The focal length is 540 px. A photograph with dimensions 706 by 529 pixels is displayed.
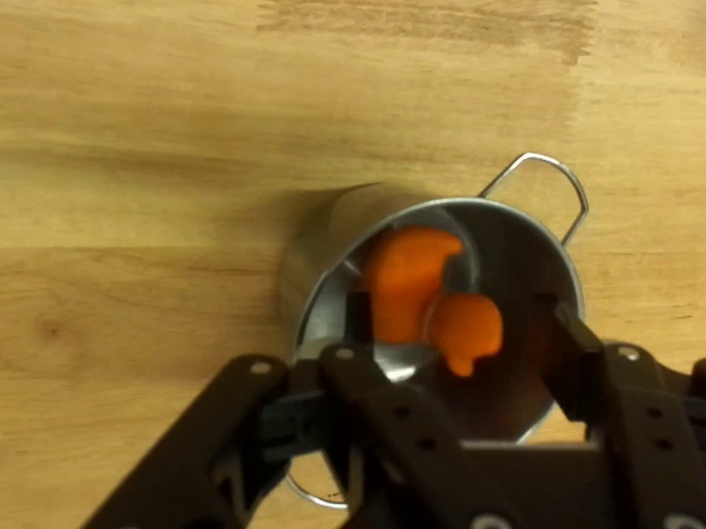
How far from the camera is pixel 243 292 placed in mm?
215

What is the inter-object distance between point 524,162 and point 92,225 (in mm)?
173

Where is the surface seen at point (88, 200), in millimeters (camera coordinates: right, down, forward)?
(-94, -23, 192)

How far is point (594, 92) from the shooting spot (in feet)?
0.748

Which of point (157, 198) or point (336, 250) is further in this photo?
point (157, 198)

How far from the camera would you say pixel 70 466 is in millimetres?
218

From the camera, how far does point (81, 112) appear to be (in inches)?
7.32

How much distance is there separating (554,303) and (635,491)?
0.083 m

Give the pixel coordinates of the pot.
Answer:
(328, 239)

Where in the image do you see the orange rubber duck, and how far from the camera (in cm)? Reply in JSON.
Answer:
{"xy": [405, 286], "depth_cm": 18.4}

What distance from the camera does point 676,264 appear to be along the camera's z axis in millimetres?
263

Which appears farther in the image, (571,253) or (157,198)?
(571,253)

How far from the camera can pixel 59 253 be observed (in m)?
0.194

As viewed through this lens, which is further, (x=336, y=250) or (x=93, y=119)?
(x=93, y=119)

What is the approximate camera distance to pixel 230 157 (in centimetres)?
20.1

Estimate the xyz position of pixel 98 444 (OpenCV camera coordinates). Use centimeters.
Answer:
(-10.3, 7.3, 21.8)

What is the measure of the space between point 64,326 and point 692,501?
7.88 inches

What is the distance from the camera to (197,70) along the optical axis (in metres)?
0.191

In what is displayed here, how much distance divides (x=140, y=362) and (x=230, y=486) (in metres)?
0.135
